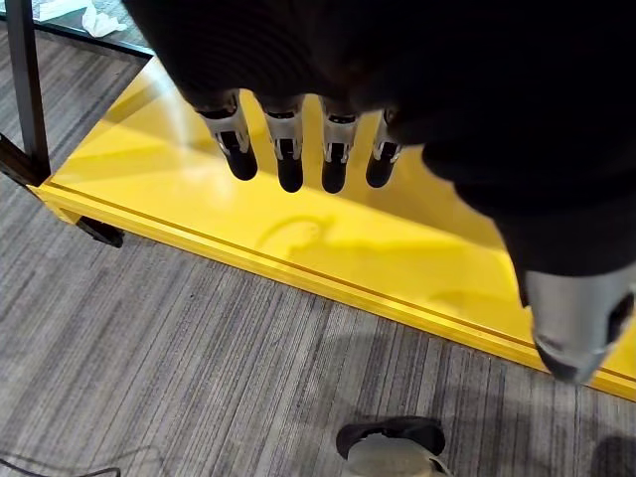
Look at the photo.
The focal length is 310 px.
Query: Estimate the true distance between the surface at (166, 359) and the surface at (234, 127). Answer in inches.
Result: ~21.8 in
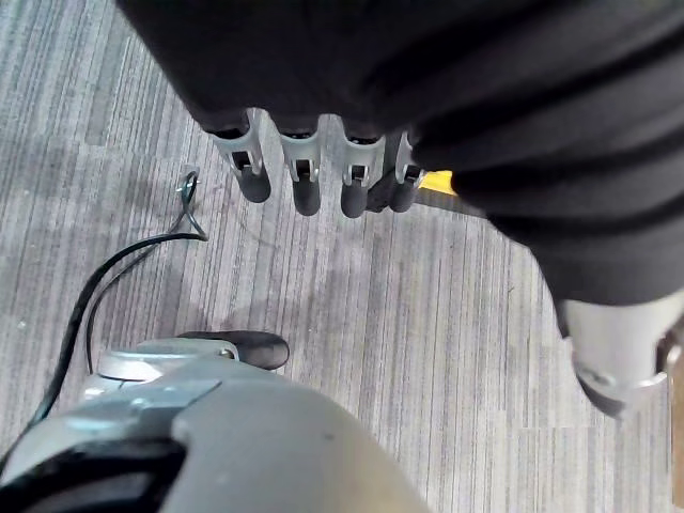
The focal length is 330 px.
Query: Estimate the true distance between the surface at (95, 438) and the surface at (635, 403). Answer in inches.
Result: ~6.9 in
